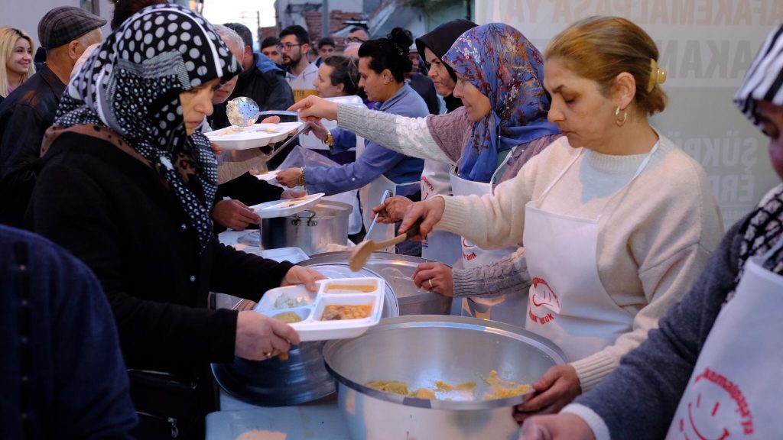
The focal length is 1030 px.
(1) Need to know the nearer one: the large metal bowl at (394, 279) or the compartmented food tray at (327, 307).
Solution: The compartmented food tray.
(2) What's the physical length of the stainless steel mixing bowl at (429, 365) (meters)?
Solution: 0.45 metres.
